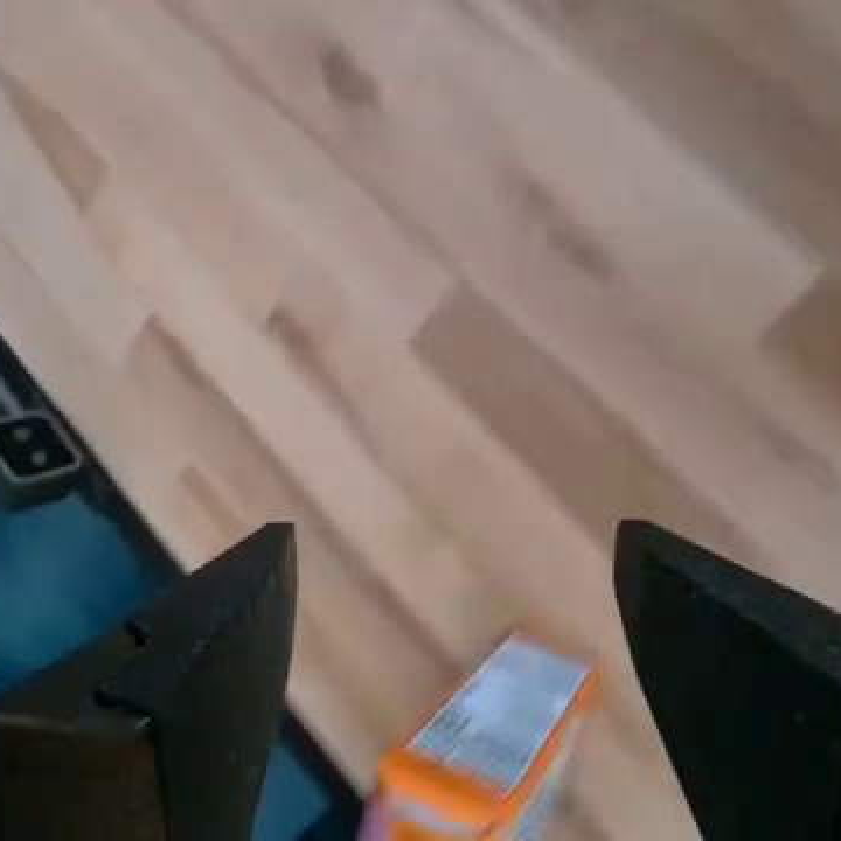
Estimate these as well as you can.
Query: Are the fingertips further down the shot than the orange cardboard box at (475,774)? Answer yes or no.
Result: No.
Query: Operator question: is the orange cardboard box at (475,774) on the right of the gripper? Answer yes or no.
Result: Yes.
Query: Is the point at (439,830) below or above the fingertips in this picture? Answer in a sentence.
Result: The point at (439,830) appears below the fingertips in the picture.
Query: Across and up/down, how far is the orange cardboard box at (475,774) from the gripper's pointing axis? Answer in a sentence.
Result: It's 1.4 cm right and 12.7 cm down in the gripper's frame.
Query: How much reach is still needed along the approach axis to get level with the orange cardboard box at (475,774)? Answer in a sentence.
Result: The forward distance from the fingertips along the tool axis to the orange cardboard box at (475,774) is 8.3 cm.
